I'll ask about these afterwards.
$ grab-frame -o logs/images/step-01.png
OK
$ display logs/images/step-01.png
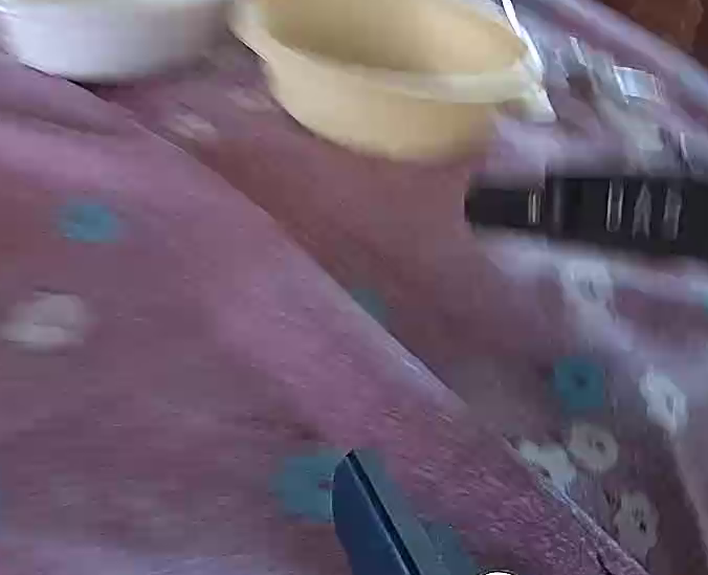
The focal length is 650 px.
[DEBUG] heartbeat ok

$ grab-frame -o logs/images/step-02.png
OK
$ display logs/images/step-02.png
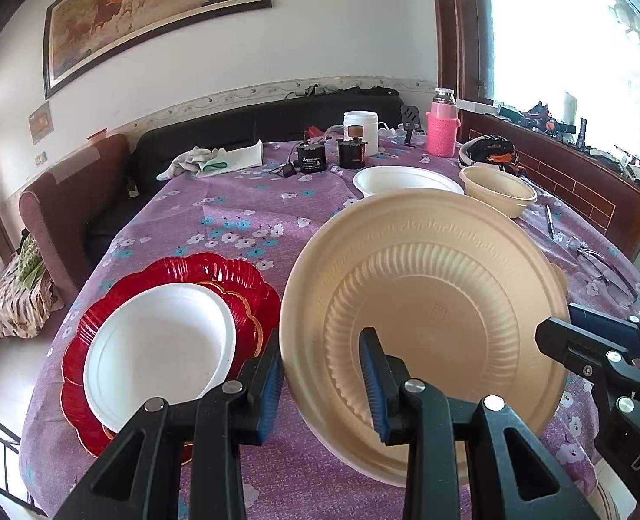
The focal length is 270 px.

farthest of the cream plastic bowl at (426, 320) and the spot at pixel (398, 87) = The spot at pixel (398, 87)
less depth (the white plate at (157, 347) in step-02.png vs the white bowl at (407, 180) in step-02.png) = The white plate
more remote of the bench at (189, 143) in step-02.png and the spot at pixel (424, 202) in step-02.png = The bench at (189, 143) in step-02.png
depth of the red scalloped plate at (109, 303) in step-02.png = 199 mm
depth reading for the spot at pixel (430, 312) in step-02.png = 145 mm
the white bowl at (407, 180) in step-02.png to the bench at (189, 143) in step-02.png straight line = 1525 mm
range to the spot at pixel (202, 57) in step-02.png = 1269 mm
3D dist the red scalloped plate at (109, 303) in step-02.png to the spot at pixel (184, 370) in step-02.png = 115 mm
